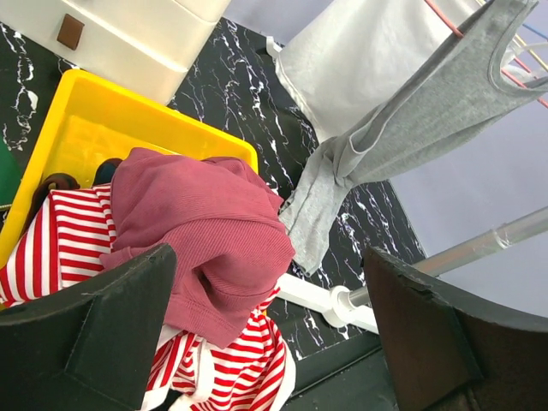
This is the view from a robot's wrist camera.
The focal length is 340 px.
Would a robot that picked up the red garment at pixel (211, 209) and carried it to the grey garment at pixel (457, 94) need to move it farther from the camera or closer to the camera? farther
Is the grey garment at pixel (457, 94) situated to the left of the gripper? no
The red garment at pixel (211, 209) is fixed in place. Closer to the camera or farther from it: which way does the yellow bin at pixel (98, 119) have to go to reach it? closer
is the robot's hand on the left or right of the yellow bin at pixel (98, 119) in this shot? right
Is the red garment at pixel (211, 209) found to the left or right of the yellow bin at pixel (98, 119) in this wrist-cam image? right
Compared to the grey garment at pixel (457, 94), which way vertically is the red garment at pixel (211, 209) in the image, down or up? down
